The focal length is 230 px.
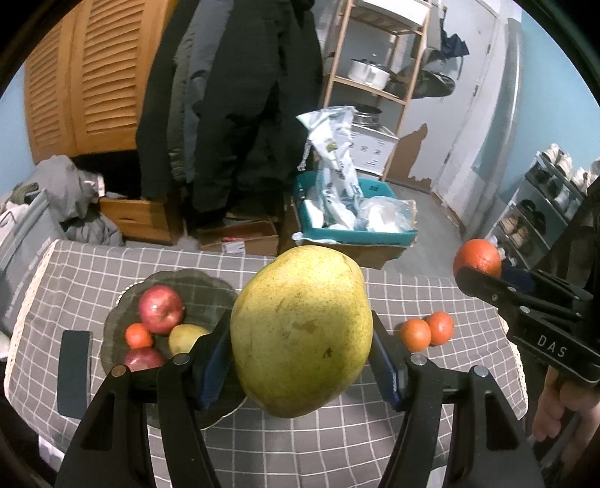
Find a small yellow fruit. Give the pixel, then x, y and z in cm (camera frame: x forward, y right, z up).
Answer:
(185, 338), at (24.7, -14.0, -10.5)

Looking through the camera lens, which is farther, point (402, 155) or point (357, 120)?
point (402, 155)

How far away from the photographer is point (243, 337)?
79 mm

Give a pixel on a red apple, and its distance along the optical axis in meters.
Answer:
[161,309], 0.268 meters

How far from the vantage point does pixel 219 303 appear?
342 mm

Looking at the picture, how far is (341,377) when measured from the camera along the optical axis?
7.4 cm

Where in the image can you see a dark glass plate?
(195, 285)

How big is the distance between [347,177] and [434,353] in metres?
0.55

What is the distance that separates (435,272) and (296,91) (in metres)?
1.09

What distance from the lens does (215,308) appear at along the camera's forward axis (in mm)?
341

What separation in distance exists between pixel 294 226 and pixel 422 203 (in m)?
1.44

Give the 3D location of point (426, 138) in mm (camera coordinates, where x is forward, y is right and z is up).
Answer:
(1427, 999, 891)

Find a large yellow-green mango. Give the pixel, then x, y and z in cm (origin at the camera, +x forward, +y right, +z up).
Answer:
(302, 330), at (7.1, 0.1, -2.5)

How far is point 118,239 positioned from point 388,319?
96.2cm

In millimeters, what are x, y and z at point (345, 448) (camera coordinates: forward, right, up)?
(222, 64, -263)

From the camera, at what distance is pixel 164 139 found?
45.9 cm

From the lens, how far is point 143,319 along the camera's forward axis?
257 mm

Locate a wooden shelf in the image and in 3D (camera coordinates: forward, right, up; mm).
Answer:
(367, 89), at (601, 231, 548)

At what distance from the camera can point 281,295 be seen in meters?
0.08

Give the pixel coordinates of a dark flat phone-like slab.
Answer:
(74, 373)

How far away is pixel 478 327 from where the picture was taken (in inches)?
16.37

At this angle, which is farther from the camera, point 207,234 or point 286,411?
point 207,234

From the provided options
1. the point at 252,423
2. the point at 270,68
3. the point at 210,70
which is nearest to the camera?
the point at 252,423
